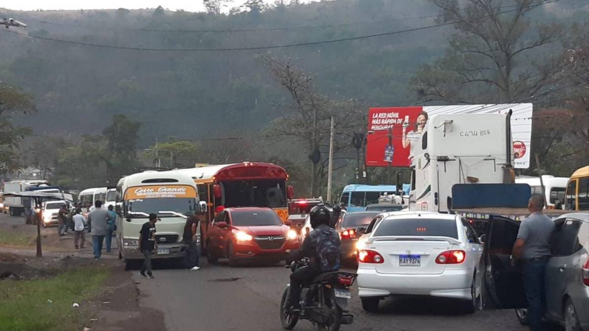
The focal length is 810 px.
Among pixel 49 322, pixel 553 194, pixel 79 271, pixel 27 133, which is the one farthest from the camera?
pixel 27 133

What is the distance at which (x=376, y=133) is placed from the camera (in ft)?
182

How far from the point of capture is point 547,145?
55094mm

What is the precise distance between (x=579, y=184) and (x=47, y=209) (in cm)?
4182

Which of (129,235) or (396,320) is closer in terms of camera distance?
(396,320)

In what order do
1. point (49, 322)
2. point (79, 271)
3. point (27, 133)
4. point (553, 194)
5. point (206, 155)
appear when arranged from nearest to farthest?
1. point (49, 322)
2. point (79, 271)
3. point (553, 194)
4. point (27, 133)
5. point (206, 155)

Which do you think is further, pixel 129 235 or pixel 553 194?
pixel 553 194

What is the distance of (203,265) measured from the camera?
23.1 metres

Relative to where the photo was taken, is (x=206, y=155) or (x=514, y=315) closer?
(x=514, y=315)

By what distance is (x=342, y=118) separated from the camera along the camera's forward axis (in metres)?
63.2

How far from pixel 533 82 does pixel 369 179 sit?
15.4m

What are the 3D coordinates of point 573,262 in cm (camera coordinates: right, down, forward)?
(318, 111, 927)

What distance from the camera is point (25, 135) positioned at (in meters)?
50.9

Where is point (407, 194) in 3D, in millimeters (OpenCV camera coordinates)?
(5607, 1441, 40438)

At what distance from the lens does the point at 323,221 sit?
10.6 m

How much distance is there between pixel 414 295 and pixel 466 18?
4548 cm

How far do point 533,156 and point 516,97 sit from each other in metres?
4.16

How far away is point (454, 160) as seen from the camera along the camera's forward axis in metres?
22.1

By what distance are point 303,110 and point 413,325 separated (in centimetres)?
4930

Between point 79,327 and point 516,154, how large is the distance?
3907cm

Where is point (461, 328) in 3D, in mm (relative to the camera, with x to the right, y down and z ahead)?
(2319, 2274, 11305)

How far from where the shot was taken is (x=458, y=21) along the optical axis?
5534cm

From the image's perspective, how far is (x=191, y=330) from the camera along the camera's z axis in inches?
448
